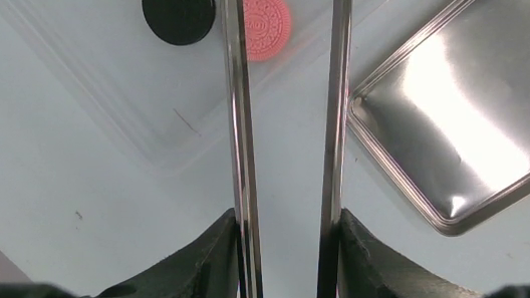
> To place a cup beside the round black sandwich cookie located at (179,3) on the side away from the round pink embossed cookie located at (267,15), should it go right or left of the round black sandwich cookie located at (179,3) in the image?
left
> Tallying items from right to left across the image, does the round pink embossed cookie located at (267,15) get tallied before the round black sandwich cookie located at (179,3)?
yes
